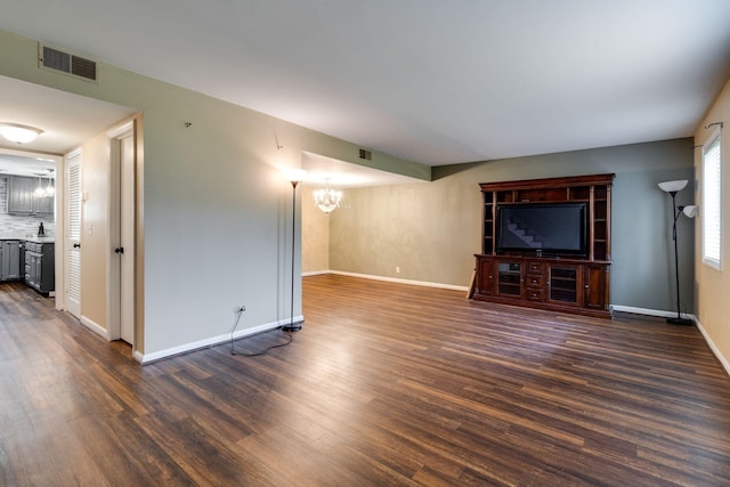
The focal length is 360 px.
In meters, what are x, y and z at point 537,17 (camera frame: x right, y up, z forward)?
(1.09, 1.42, 2.25)

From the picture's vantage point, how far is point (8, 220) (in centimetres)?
768

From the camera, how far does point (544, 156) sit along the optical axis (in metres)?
6.25

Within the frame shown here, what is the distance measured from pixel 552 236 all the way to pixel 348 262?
4.99 m

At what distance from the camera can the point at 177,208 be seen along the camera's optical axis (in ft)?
11.2

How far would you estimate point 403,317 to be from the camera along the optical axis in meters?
5.05

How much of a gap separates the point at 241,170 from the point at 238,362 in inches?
79.1

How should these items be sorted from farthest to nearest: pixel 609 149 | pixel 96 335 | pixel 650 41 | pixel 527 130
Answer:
pixel 609 149 → pixel 527 130 → pixel 96 335 → pixel 650 41

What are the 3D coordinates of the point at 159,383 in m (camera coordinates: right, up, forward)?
(-1.64, -1.11, 2.84)

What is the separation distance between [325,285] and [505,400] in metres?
5.46

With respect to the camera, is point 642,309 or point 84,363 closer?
point 84,363

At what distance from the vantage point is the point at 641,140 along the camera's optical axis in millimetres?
5281

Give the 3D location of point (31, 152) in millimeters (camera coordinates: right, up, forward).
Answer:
(-4348, 1189, 4652)

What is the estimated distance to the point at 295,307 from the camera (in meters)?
4.64

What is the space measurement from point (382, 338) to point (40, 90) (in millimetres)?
3724

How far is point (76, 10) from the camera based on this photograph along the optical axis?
2.21m

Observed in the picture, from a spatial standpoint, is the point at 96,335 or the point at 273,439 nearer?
the point at 273,439

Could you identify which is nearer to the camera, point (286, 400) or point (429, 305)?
point (286, 400)

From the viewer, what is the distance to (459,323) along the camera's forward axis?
4.77 m

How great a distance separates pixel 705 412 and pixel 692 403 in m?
0.13

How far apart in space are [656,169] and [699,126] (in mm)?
875

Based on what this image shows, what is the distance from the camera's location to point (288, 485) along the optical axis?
1.73 m

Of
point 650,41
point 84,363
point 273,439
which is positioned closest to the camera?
point 273,439
